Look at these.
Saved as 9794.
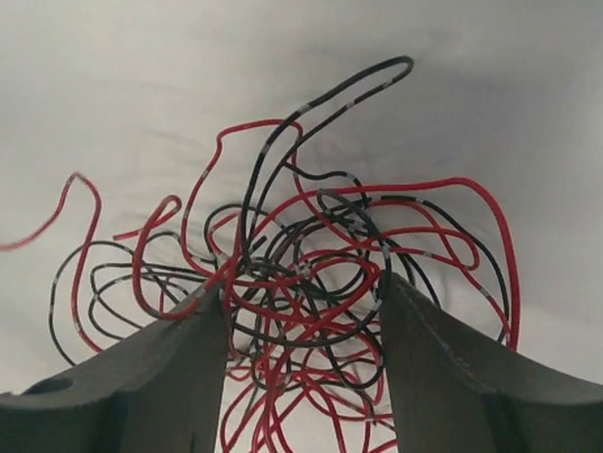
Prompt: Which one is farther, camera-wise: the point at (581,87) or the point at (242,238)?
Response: the point at (242,238)

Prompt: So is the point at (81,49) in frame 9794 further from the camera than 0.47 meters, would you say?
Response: no

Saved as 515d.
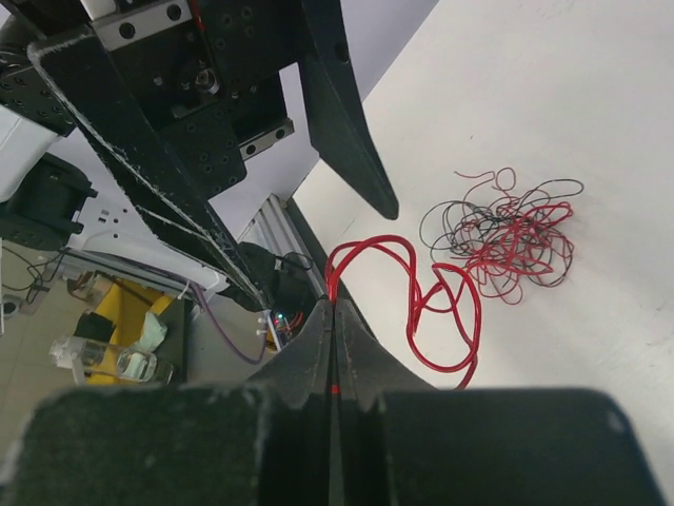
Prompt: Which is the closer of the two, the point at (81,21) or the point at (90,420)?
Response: the point at (90,420)

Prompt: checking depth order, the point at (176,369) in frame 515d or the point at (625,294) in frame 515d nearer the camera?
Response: the point at (625,294) in frame 515d

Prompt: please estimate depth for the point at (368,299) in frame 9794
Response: 0.173 meters

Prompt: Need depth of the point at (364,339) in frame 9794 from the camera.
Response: 0.175 meters

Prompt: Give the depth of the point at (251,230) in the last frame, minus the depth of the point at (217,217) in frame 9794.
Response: 0.716 meters

